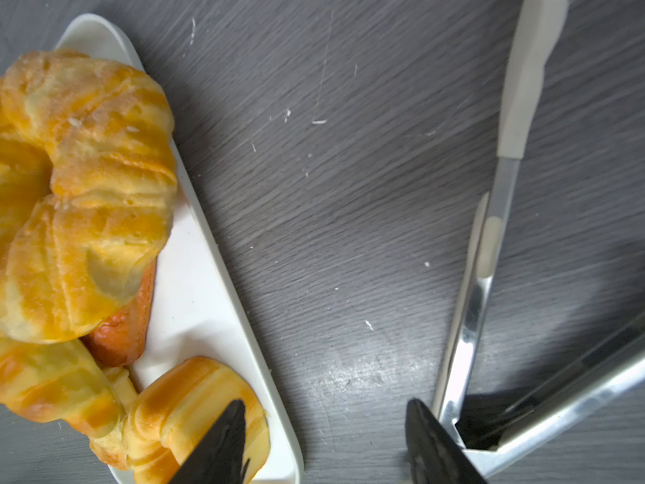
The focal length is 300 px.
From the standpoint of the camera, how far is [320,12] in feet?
0.44

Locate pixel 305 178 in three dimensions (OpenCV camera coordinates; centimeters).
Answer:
(-0.9, -3.0, 15.3)

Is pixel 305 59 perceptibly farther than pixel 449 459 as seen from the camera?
Yes

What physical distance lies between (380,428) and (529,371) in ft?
0.26

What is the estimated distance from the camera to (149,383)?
0.24m

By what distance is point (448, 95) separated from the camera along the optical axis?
0.12 m

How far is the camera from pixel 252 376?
192 mm

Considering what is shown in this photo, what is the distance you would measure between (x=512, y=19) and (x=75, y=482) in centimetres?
54.9

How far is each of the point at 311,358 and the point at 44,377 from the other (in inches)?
5.94

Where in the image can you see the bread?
[48, 195]

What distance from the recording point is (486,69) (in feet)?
0.37

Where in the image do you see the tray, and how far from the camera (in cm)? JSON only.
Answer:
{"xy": [196, 274], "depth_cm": 19.5}

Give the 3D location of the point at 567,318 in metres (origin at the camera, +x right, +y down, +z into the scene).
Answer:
(0.098, 0.029, 0.117)

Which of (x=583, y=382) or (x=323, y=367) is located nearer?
(x=583, y=382)

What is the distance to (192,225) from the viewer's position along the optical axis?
0.19 meters

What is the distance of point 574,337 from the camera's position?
0.384 ft

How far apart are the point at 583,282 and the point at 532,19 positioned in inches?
3.48

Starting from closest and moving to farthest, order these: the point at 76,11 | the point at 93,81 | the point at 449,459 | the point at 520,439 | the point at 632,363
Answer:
the point at 449,459
the point at 632,363
the point at 520,439
the point at 93,81
the point at 76,11

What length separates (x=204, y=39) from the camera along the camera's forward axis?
0.531 feet
